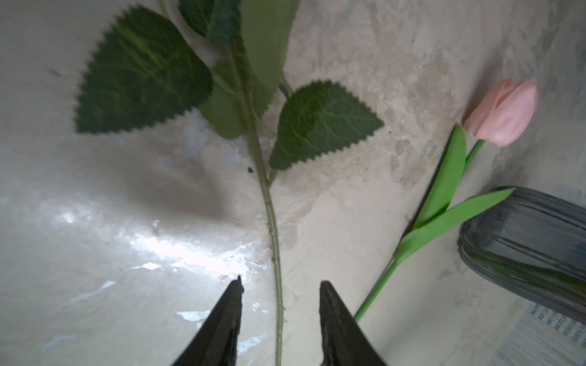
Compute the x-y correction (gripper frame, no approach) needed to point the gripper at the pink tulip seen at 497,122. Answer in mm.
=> 155 mm right, 54 mm up
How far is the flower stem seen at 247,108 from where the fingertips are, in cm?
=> 8.3 cm
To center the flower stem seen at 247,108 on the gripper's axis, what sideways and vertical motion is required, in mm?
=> 17 mm left, 71 mm up
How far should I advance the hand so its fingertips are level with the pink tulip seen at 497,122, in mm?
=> 87 mm
